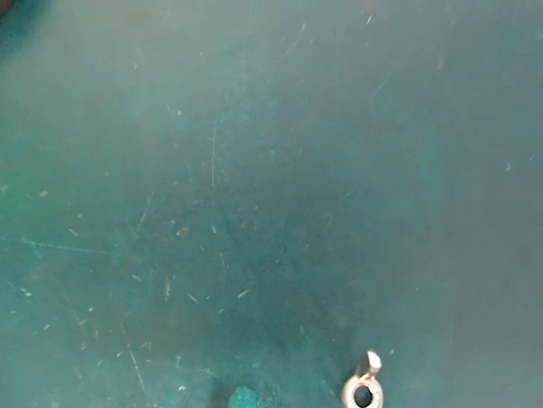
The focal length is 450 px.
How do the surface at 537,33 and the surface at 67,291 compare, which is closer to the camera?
The surface at 67,291.
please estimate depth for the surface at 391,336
Roughly 20.2 cm.
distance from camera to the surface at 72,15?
Roughly 22.2 cm.
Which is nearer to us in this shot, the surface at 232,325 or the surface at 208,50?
The surface at 232,325.
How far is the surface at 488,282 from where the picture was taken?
Roughly 21.7 cm.
